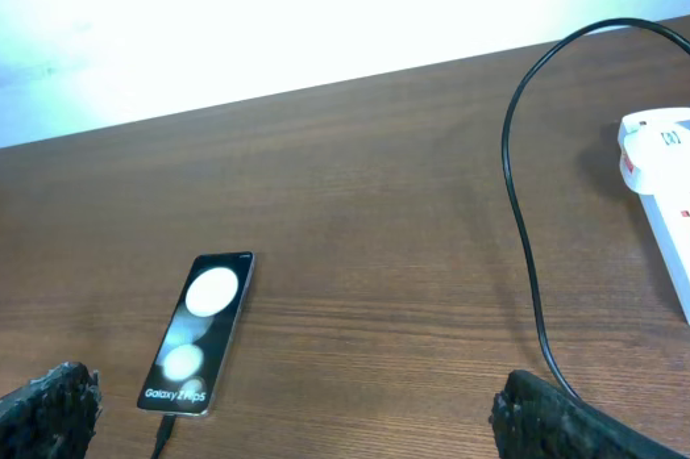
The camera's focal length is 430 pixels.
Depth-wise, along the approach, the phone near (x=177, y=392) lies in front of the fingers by 19 cm.
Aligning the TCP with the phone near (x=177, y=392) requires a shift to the left.
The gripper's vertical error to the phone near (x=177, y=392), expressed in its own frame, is 20 cm down.
